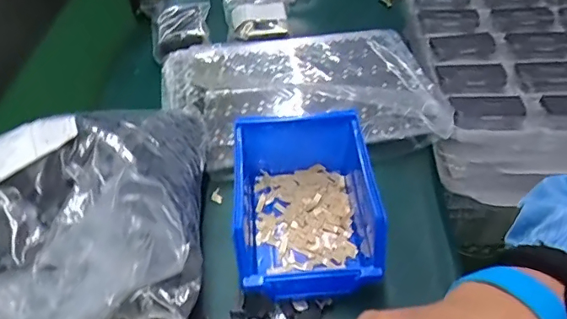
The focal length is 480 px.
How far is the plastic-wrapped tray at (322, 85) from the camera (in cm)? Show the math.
Opposite edges: (162, 106), (425, 76)
Real size ≈ 28.0 cm
Apparent size = √((425 − 162)² + (106 − 76)²) = 265 px
Depth = focal length × real size / apparent size = 480 × 28.0 / 265 = 50.7 cm
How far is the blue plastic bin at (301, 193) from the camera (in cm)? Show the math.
Opposite edges: (310, 115), (310, 298)
Real size ≈ 14.9 cm
Apparent size = 298 − 115 = 183 px
Depth = focal length × real size / apparent size = 480 × 14.9 / 183 = 39.1 cm
